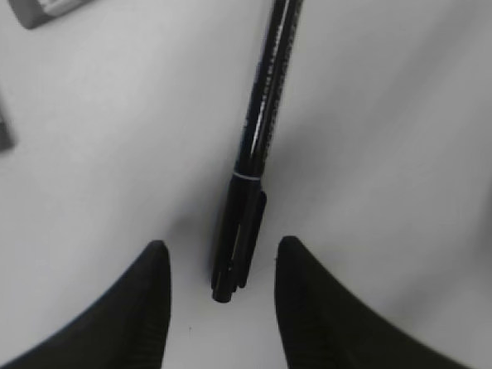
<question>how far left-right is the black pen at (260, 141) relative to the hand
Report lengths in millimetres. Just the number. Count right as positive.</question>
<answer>11</answer>
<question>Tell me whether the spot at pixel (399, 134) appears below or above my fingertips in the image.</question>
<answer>above</answer>
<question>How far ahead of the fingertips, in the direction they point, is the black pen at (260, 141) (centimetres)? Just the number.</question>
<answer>1.9</answer>
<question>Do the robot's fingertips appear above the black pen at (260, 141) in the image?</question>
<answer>no</answer>
